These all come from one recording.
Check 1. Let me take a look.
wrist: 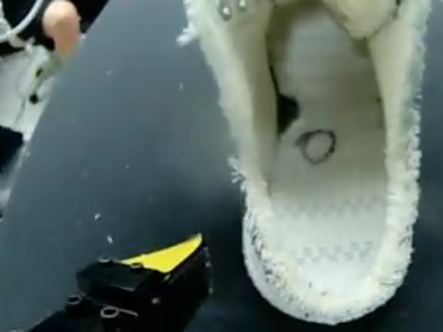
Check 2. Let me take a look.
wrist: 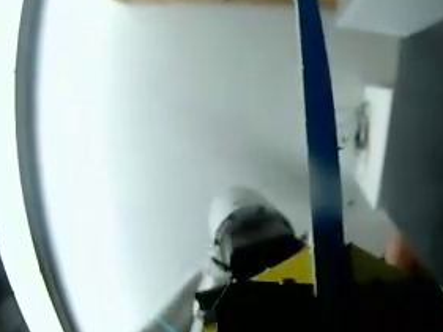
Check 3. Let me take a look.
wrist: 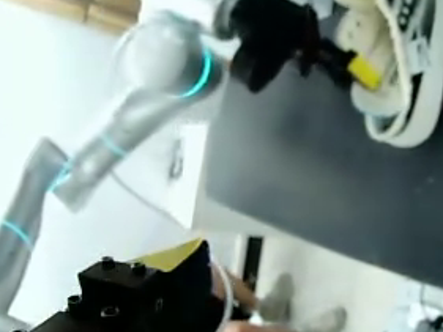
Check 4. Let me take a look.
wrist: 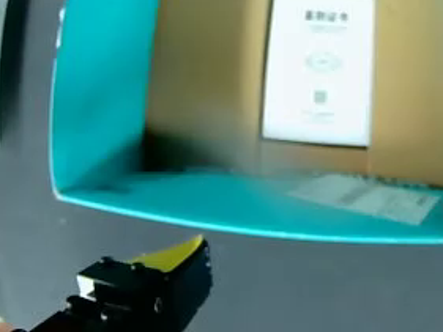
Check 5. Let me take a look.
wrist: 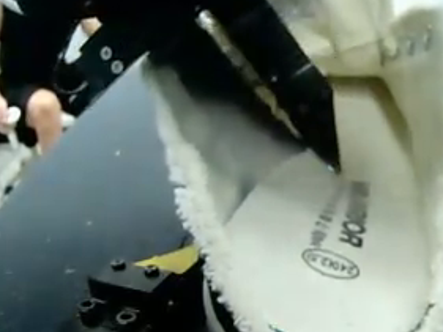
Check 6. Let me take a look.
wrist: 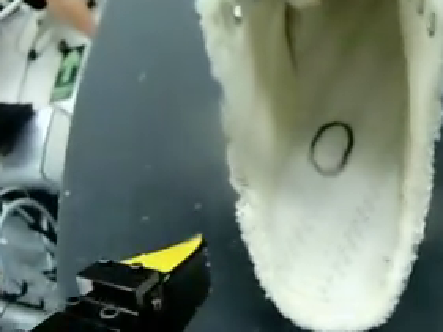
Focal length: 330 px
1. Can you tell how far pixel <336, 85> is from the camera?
Roughly 17.8 centimeters
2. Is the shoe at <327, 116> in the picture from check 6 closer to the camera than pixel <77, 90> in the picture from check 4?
Yes
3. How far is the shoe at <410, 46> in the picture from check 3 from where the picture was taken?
Roughly 28.0 centimeters
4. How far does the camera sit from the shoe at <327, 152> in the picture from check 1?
Roughly 17.2 centimeters
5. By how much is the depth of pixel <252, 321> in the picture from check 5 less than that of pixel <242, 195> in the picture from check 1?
11.0 centimeters
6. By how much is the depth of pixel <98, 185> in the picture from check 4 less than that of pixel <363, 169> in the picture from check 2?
100.8 centimeters
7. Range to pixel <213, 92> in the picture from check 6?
Roughly 21.3 centimeters
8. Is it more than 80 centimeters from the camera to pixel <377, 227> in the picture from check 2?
Yes
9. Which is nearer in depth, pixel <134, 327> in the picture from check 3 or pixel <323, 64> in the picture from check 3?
Pixel <134, 327> in the picture from check 3
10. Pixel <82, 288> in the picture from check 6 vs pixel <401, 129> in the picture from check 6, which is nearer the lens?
Pixel <82, 288> in the picture from check 6
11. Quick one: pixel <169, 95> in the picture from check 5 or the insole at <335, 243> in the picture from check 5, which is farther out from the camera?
Pixel <169, 95> in the picture from check 5
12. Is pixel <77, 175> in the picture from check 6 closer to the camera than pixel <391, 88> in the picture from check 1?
No
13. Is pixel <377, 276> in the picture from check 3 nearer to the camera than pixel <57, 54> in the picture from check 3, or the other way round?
Pixel <377, 276> in the picture from check 3
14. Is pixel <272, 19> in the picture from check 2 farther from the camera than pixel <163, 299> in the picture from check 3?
Yes
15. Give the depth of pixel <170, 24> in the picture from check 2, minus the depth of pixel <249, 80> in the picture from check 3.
113.1 centimeters
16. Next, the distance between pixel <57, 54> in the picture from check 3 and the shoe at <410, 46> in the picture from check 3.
Roughly 159.8 centimeters
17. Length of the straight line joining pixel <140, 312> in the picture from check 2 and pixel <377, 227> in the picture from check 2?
Roughly 159.9 centimeters
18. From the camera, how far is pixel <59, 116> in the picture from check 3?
Roughly 148.4 centimeters
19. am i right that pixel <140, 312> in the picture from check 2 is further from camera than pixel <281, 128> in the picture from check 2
Yes
